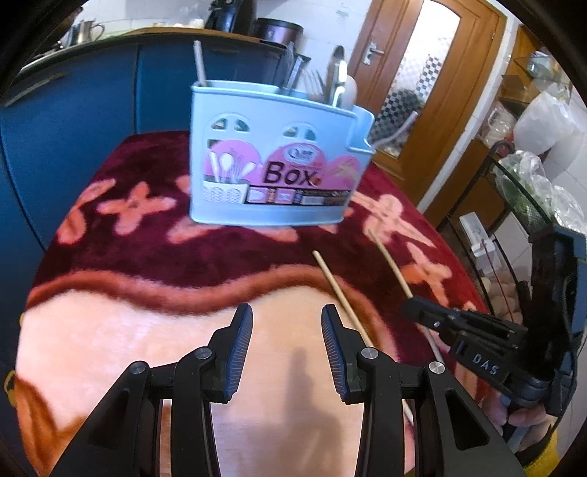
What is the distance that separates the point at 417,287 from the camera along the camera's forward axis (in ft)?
0.758

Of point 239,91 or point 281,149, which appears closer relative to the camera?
point 239,91

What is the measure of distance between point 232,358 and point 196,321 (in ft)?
0.294

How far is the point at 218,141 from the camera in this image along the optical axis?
16.8cm

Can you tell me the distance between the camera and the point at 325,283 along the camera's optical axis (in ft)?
0.673

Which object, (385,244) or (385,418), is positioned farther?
(385,244)

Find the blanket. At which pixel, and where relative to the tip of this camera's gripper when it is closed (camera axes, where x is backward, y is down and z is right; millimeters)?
(110, 348), offset (17, 35, -127)

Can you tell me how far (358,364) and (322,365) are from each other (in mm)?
90

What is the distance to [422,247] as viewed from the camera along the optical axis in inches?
11.37

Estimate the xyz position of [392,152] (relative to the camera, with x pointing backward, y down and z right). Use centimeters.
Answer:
(-136.6, -69.4, 72.6)

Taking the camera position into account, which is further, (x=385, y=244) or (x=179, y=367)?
(x=385, y=244)

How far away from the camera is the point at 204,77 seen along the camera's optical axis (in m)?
0.155

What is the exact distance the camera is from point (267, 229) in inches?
9.49

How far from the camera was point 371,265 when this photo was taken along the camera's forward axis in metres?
0.238

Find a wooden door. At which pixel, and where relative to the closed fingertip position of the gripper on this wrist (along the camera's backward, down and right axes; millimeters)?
[414,92], offset (-885, -1051, 802)

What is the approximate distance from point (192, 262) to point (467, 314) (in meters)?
0.253

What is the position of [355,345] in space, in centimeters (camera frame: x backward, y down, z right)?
(-8.4, 3.8, 2.7)

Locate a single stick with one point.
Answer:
(200, 62)

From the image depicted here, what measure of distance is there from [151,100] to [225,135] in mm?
545

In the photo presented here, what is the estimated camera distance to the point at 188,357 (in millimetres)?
72
